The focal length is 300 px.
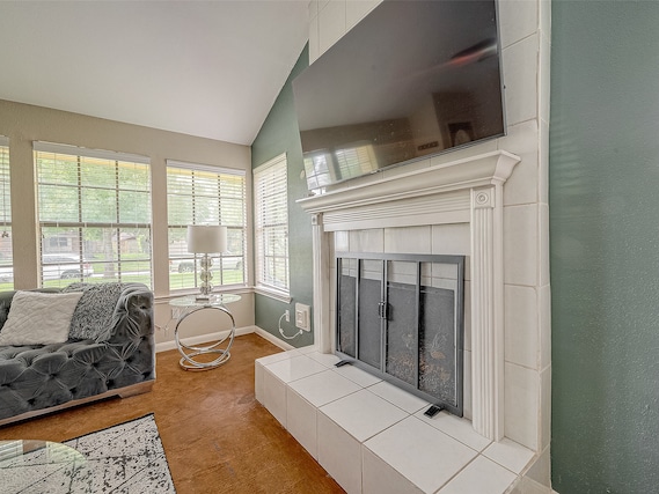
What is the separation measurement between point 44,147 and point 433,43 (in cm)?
324

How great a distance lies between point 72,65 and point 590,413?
3876 mm

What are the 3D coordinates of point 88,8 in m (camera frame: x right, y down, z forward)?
(-1.65, -1.64, 2.09)

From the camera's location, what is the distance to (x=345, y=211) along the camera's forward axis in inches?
81.0

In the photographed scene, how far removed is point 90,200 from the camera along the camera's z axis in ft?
9.49

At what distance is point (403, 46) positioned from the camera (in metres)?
1.42

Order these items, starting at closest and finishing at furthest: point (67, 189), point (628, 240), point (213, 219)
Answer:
point (628, 240) → point (67, 189) → point (213, 219)

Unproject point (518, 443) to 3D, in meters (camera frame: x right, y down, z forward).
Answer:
(0.78, 0.81, 1.25)

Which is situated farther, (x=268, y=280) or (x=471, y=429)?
(x=268, y=280)

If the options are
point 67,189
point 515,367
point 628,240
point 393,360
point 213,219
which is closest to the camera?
point 628,240

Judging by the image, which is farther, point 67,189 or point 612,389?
point 67,189

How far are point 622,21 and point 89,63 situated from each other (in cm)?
331

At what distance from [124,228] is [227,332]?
1.55 meters

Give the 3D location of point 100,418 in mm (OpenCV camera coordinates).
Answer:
(-1487, 1111, 1975)

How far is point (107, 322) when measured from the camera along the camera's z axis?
7.48 feet

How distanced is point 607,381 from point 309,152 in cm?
196

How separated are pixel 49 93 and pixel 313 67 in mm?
2354

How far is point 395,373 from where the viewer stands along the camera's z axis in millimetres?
1765

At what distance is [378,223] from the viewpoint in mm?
1826

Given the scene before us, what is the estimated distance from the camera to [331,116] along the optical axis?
6.26 feet

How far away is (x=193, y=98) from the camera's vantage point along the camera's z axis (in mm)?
2925

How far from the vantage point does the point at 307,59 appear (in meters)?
2.71
